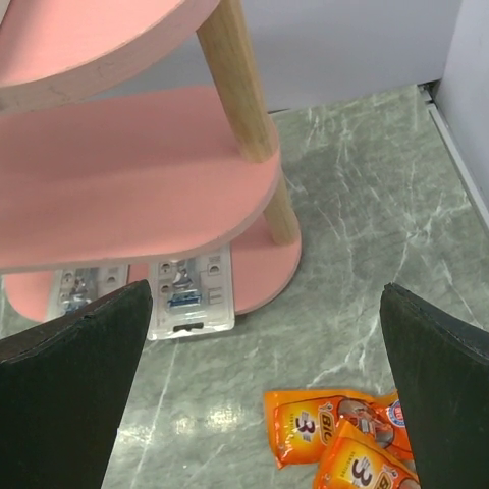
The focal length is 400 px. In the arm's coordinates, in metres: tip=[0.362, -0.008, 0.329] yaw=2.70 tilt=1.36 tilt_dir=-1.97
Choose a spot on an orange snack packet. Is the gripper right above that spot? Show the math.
Orange snack packet: at (304, 418)
Going straight down, the gripper lands at: (323, 394)
Offset right in the image ≈ -0.020 m
Offset up in the image ≈ -0.024 m
Image right, in the arm's axes = (cos(yaw), sin(yaw)) = (cos(2.70), sin(2.70)) = (-0.904, 0.427)
Image up, in the arm's axes = (-sin(yaw), cos(yaw)) = (-0.427, -0.904)
Move = offset right × image right + offset up × image up = -0.020 × (-0.904, 0.427) + (-0.024) × (-0.427, -0.904) = (0.028, 0.013) m
Target = tip + move = (0.362, -0.008) + (0.028, 0.013) = (0.390, 0.005) m
Length of the move = √(0.028² + 0.013²) = 0.031 m
Lined up (within 0.02 m)? 0.031 ≥ 0.02, so no
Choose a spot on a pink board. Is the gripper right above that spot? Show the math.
Pink board: at (137, 178)
Going straight down, the gripper lands at: (323, 394)
Offset right in the image ≈ -0.140 m
Offset up in the image ≈ 0.155 m
Image right, in the arm's axes = (cos(yaw), sin(yaw)) = (cos(2.70), sin(2.70)) = (-0.904, 0.427)
Image up, in the arm's axes = (-sin(yaw), cos(yaw)) = (-0.427, -0.904)
Move = offset right × image right + offset up × image up = -0.140 × (-0.904, 0.427) + 0.155 × (-0.427, -0.904) = (0.060, -0.200) m
Target = tip + move = (0.362, -0.008) + (0.060, -0.200) = (0.422, -0.208) m
Length of the move = √(0.060² + (-0.200)²) = 0.209 m
Lined up (within 0.02 m)? 0.209 ≥ 0.02, so no
